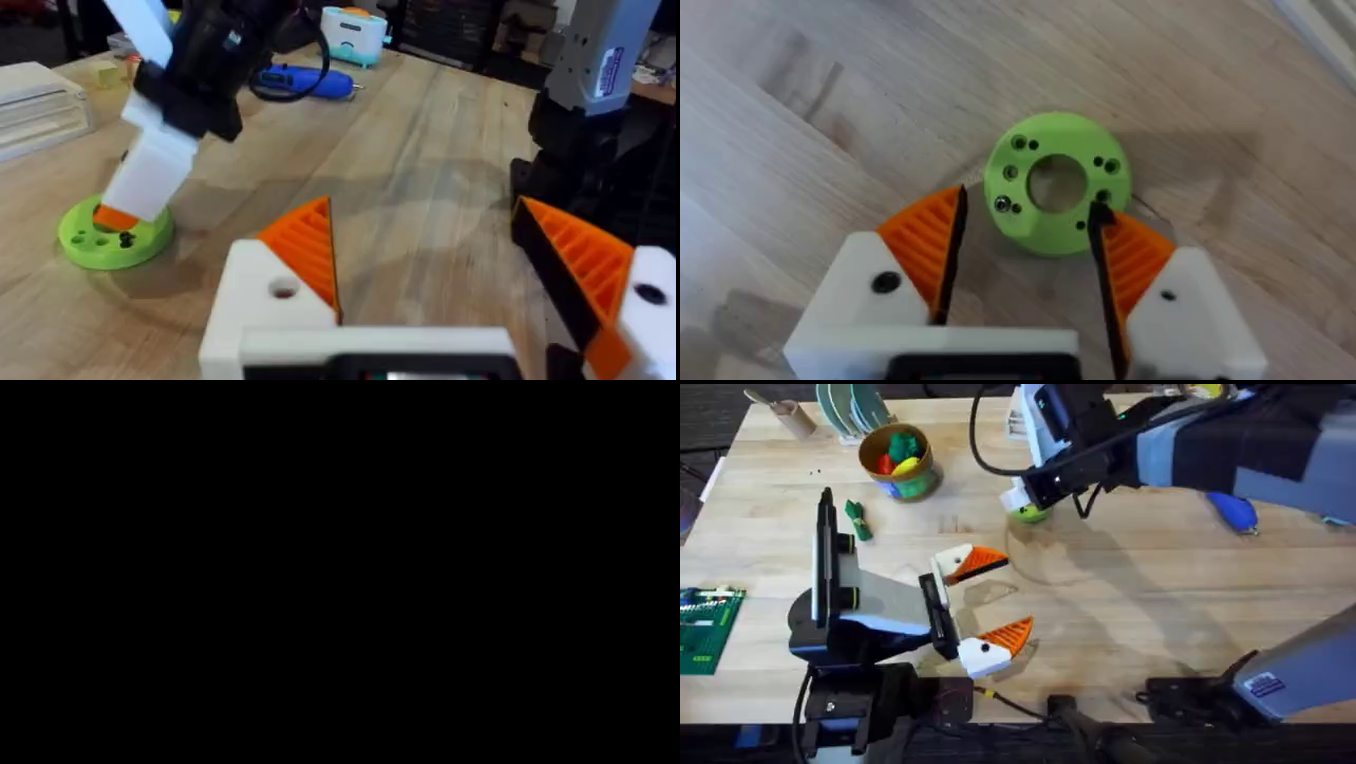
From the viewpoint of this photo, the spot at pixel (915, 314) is 5 inches away.
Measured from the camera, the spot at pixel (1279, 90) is 10 inches away.
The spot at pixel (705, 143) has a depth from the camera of 10 inches.
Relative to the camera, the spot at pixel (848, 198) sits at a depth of 10 inches.
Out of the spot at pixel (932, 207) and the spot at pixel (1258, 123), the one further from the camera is the spot at pixel (1258, 123).
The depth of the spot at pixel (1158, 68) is 10 inches.
